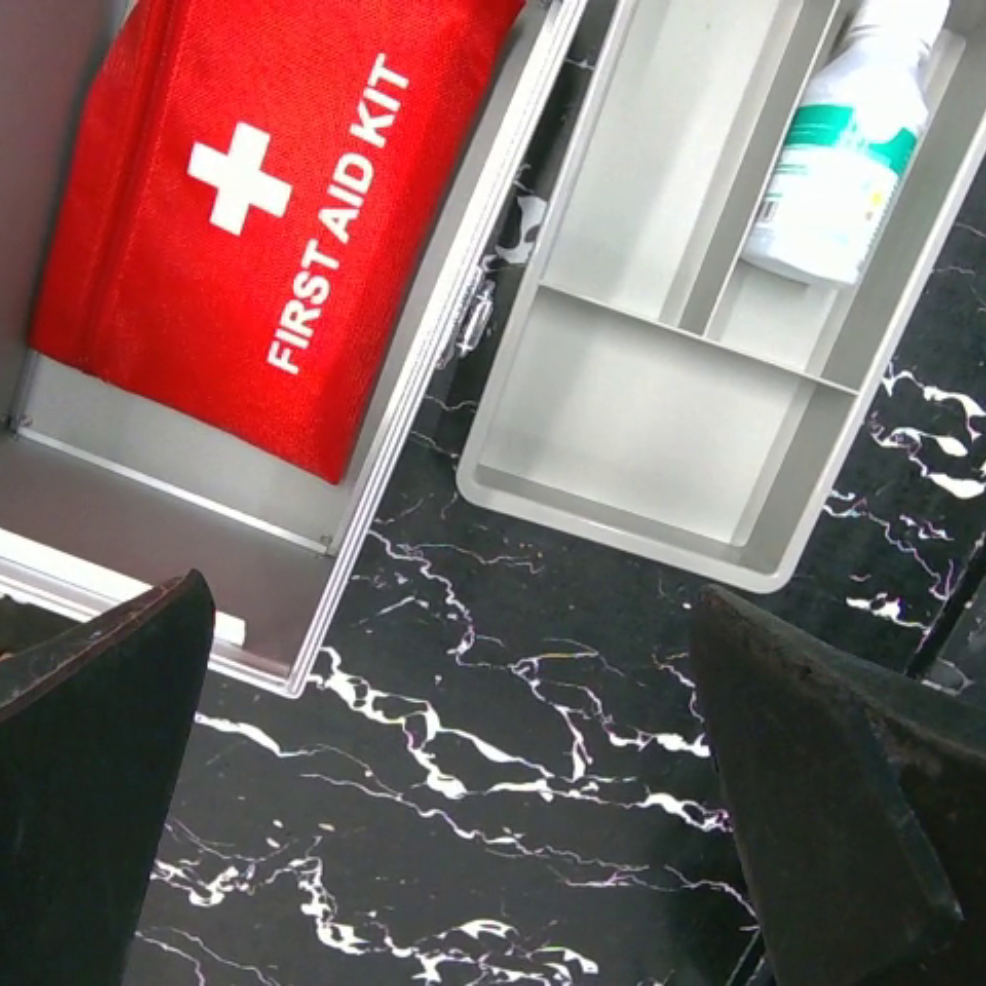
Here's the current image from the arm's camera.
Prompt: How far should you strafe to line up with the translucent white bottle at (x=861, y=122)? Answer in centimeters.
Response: right by 13.9 cm

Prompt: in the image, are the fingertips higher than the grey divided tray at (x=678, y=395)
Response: no

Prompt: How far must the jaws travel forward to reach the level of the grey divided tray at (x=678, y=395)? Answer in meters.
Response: approx. 0.172 m

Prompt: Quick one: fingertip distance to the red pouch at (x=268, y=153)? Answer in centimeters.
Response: approx. 19.8 cm

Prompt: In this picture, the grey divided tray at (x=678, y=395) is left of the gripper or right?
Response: right

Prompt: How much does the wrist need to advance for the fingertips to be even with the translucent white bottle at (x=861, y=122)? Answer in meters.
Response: approx. 0.192 m

